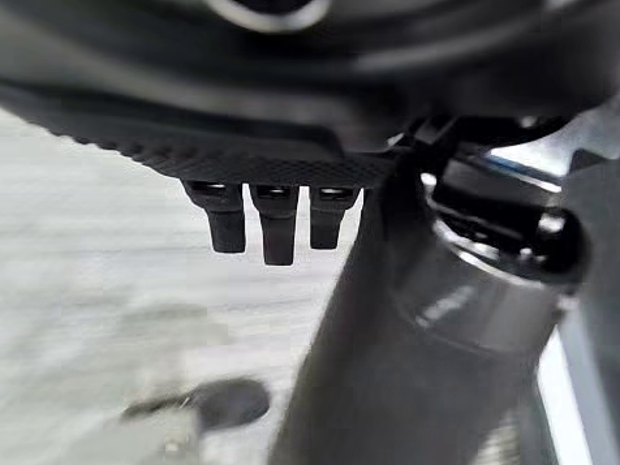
<question>Relative to the camera, is the surface at (219, 262) farther off than the surface at (227, 138)? Answer yes or no.</question>
<answer>yes</answer>
<question>Relative to the camera, is the surface at (387, 141) farther off than the surface at (60, 348)? Answer yes or no.</question>
<answer>no</answer>
<question>Relative to the camera, is the surface at (163, 151) farther off than the surface at (485, 86)? Answer yes or no.</question>
<answer>yes</answer>
<question>Need depth of the surface at (3, 347) from the camera. I need it in centimetres.</question>
<answer>about 52.2 cm</answer>
<question>Say how far the surface at (387, 141) is from the surface at (485, 86). I need it in centimetres.</question>
<answer>about 1.6 cm</answer>
